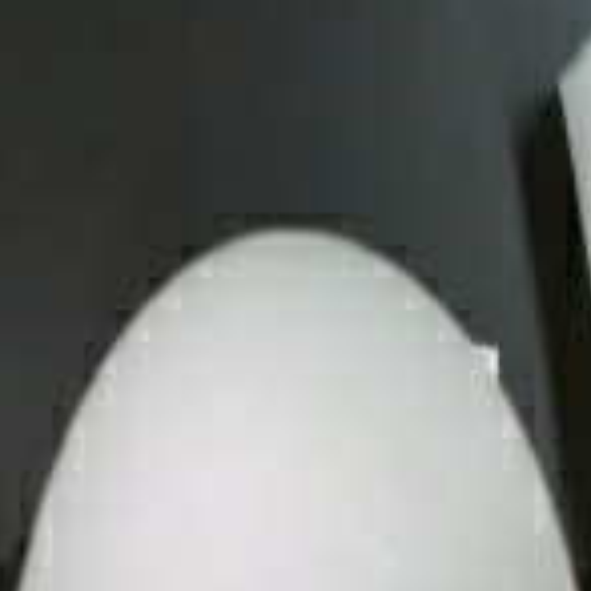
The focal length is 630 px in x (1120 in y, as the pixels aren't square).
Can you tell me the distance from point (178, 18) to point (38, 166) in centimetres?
5.8

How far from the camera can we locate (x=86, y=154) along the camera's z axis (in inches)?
8.62

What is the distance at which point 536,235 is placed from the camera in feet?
0.726

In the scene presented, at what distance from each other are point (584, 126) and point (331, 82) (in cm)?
8.2

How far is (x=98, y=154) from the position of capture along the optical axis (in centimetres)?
21.9

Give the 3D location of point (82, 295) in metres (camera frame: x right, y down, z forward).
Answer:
(-0.073, 0.000, 0.214)

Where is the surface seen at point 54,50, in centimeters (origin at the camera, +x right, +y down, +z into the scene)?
(-8.6, -5.0, 22.2)

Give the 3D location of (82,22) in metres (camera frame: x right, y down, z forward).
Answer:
(-0.077, -0.055, 0.223)

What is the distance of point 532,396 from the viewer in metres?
0.216

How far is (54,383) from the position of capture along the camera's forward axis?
0.211m

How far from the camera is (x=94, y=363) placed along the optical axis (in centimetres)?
21.2

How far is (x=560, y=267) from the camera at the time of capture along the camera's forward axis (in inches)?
8.68

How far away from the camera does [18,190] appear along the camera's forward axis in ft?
0.712

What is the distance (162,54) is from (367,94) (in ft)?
0.240

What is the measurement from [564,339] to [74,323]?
16.5 cm

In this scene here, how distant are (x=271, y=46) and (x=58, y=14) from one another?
77 mm

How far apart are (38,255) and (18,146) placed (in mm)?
24

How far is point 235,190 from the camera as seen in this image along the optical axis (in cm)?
21.9
